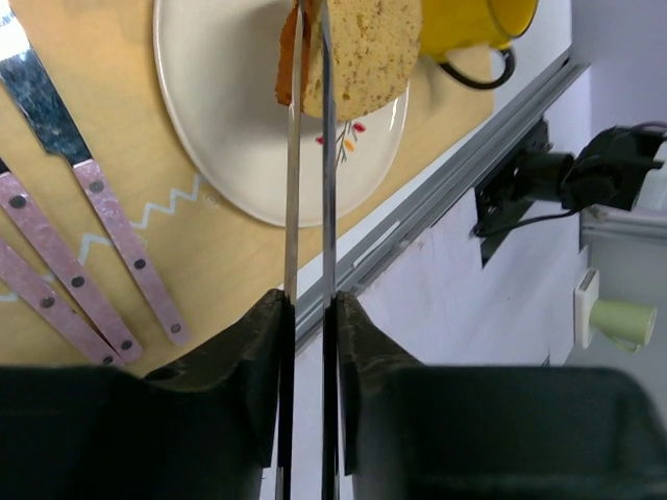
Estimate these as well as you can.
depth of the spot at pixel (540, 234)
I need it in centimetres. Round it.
66 centimeters

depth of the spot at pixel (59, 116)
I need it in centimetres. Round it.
19 centimeters

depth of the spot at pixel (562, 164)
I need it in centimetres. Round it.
48 centimeters

